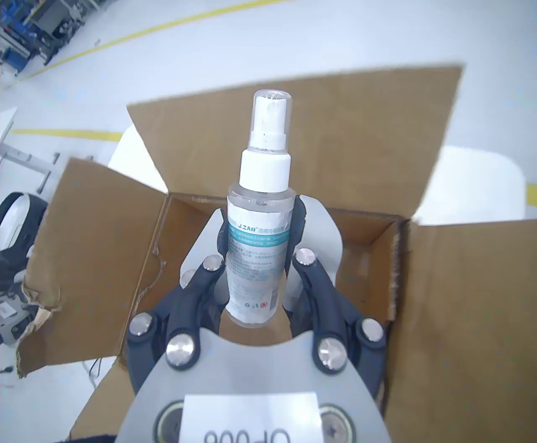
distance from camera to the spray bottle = 101 mm
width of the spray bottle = 35 mm
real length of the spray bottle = 138 mm
